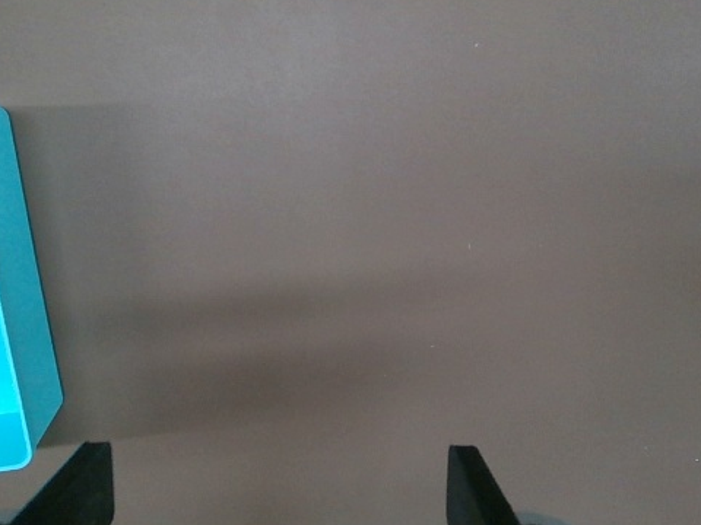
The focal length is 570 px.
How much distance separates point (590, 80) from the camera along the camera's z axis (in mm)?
569

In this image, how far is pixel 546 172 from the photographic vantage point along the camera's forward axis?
581 millimetres

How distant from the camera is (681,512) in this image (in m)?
0.68

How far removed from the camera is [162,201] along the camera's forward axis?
535mm

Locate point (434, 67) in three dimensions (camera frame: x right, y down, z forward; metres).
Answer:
(0.081, -0.189, 0.546)

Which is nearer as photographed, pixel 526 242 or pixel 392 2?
pixel 392 2

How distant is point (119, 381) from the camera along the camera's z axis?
1.851 feet

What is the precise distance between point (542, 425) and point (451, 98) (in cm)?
36.6

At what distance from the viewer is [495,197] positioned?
1.901 ft

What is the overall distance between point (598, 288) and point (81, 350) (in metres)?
0.54

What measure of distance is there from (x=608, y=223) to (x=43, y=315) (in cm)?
57.5

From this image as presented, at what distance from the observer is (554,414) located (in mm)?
636

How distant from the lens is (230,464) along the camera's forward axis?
59.7cm

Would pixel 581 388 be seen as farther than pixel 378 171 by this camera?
Yes

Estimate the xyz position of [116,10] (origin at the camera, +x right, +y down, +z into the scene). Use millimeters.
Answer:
(-215, -231, 497)

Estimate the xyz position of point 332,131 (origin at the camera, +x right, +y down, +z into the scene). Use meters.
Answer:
(-0.018, -0.127, 0.545)

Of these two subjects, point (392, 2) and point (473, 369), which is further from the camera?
point (473, 369)

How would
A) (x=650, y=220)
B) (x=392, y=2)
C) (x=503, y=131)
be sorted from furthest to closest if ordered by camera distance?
(x=650, y=220) → (x=503, y=131) → (x=392, y=2)

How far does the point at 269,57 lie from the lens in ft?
1.72

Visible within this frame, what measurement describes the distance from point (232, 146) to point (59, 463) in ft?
1.22

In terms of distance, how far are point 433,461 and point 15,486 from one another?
440 mm

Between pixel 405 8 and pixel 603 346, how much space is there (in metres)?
0.41

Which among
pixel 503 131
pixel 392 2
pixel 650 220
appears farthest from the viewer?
pixel 650 220
